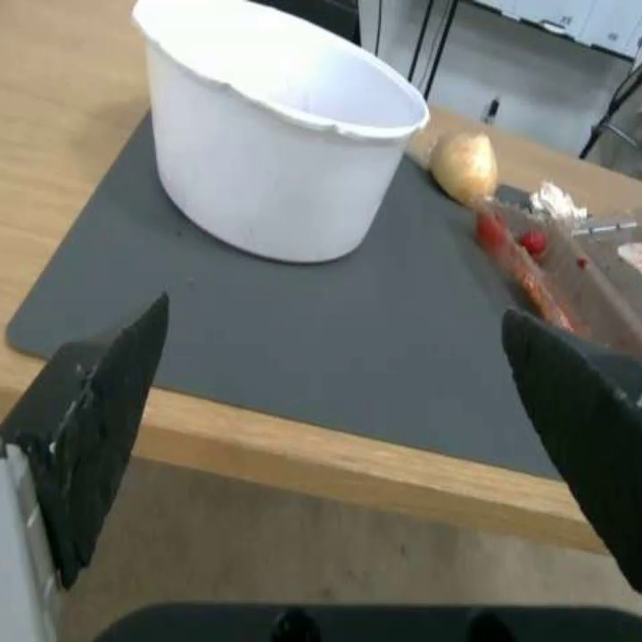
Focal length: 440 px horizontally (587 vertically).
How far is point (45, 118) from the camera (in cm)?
36.7
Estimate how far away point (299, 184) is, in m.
0.278
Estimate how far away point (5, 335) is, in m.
0.217
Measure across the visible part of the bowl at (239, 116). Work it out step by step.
Physical span ~ 17.9 cm
Edges: (147, 66), (384, 195)
Apparent span = sqrt((384 - 147)**2 + (195 - 66)**2) = 270 px
